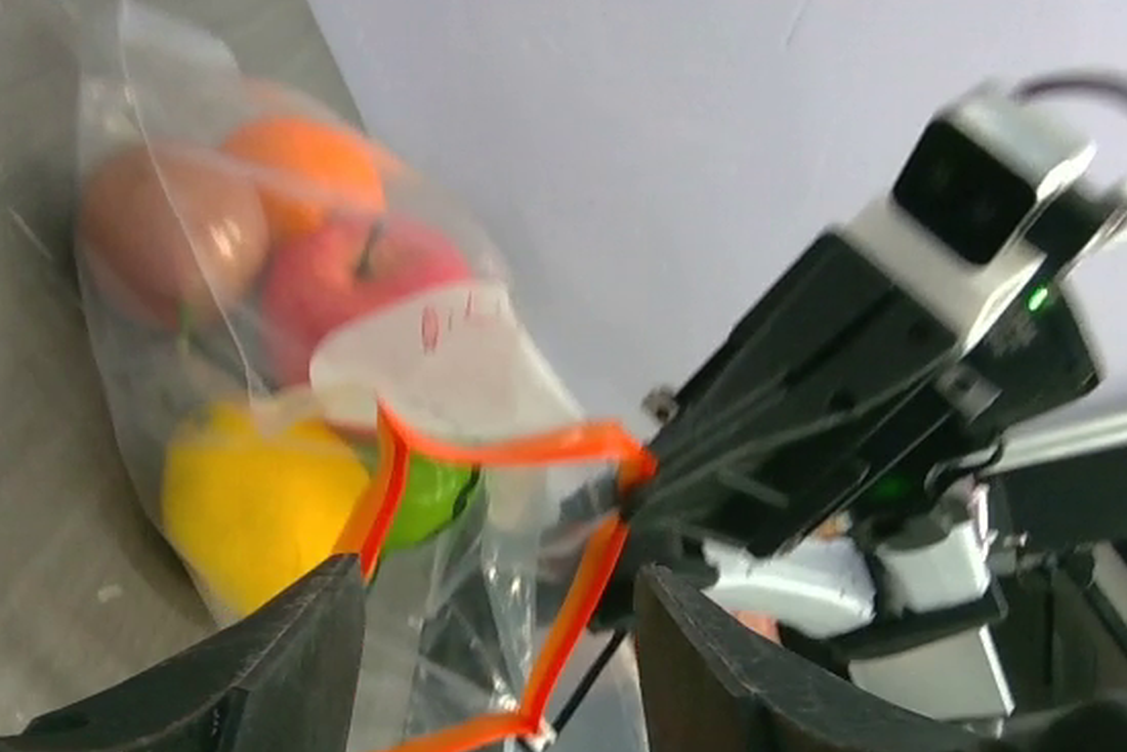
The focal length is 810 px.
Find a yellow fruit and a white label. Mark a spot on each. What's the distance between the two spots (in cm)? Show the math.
Yellow fruit: at (255, 505), depth ≈ 24.4 cm
White label: at (447, 355), depth ≈ 21.0 cm
Offset in the image plane ≈ 7.3 cm
Depth offset = 24.4 - 21.0 = 3.4 cm
Distance = √(offset in the image plane² + depth offset²) = √(7.3² + 3.4²) = 8.1 cm
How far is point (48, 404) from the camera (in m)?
0.239
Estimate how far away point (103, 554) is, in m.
0.244
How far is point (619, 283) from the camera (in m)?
0.725
